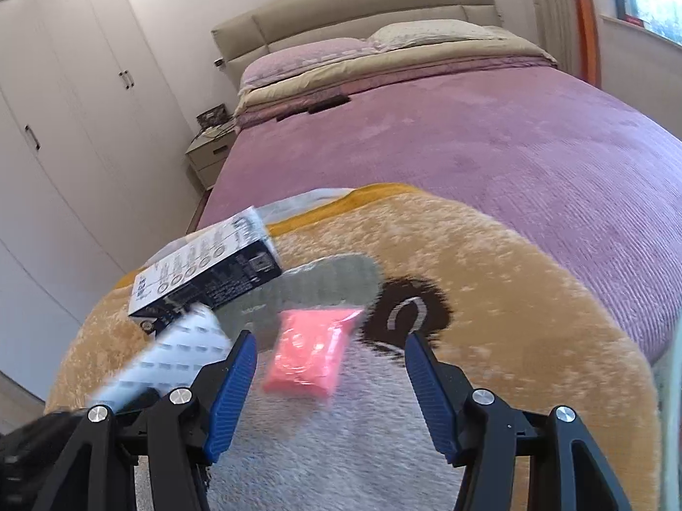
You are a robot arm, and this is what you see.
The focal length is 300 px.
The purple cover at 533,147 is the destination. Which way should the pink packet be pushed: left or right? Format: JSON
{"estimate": "right"}
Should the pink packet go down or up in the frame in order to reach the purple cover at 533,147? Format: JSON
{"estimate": "up"}
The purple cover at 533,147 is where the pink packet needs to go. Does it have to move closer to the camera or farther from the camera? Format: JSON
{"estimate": "farther"}
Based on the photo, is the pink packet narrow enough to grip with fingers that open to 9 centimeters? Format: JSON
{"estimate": true}
